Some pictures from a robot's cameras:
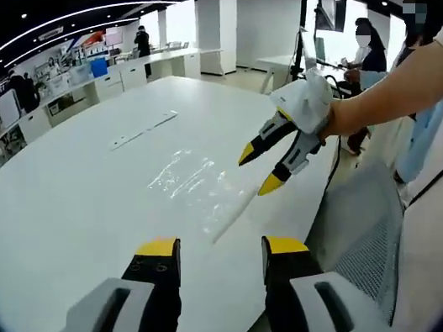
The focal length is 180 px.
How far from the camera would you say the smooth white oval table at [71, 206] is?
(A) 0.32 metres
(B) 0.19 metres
(A)
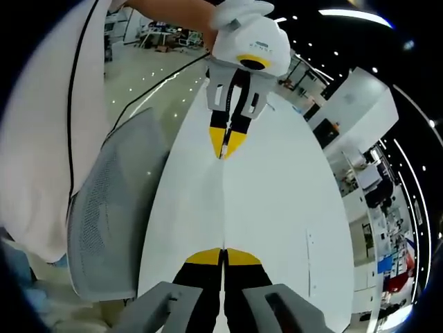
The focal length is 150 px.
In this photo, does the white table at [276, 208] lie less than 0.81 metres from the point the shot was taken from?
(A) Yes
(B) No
(A)
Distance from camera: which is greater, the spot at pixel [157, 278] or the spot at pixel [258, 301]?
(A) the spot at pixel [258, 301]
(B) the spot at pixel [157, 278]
(B)
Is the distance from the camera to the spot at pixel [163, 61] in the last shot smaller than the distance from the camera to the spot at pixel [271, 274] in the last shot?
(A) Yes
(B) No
(B)
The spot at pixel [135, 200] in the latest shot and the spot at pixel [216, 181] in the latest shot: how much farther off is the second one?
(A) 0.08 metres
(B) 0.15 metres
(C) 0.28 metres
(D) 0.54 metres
(B)
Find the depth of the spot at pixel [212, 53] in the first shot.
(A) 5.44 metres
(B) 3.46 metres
(B)
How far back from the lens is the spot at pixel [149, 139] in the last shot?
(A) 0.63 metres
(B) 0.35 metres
(B)
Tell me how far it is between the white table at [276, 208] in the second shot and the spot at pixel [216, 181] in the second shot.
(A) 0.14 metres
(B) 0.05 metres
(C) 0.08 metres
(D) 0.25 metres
(D)
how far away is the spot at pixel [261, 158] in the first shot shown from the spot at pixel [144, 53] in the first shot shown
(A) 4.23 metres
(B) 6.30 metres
(A)
